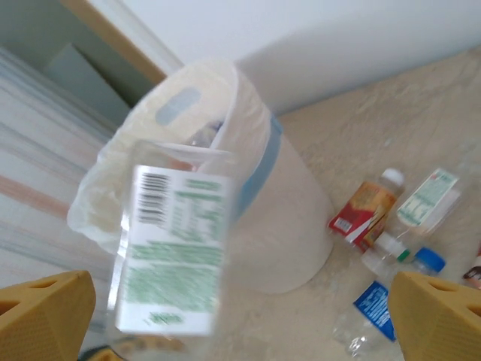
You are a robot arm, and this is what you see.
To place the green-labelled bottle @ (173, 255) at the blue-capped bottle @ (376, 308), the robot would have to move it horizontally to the right in the image.
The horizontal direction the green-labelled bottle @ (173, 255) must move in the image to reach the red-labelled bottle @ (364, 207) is right.
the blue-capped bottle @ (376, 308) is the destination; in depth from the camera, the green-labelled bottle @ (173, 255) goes farther
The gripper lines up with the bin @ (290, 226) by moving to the right.
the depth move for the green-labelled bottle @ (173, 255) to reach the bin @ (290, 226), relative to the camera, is farther
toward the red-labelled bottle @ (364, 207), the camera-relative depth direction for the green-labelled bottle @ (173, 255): farther
